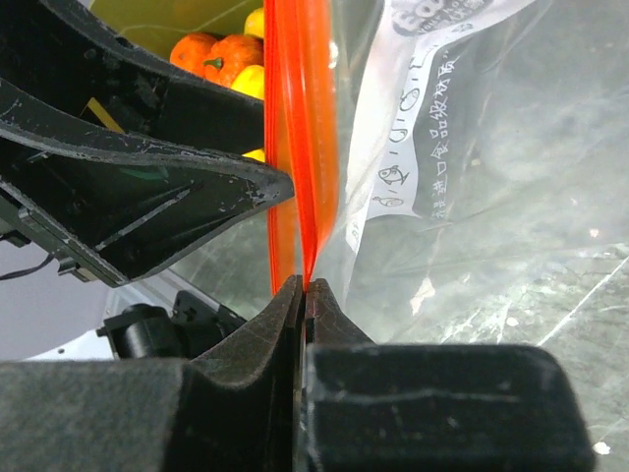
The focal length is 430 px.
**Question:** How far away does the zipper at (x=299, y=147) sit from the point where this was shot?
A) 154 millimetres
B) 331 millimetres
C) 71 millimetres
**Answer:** A

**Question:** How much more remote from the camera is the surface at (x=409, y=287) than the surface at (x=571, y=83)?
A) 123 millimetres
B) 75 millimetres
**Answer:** B

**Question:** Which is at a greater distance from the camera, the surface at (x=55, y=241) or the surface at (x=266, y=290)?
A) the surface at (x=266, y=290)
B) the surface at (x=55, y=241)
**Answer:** A

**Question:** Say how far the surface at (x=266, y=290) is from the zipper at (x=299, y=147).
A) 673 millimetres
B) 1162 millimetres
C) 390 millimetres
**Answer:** C

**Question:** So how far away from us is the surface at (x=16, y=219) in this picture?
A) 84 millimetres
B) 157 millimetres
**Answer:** B

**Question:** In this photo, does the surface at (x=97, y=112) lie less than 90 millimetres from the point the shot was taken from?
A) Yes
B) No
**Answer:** B

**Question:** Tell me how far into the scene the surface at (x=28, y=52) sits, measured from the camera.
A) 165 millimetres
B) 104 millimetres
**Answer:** A

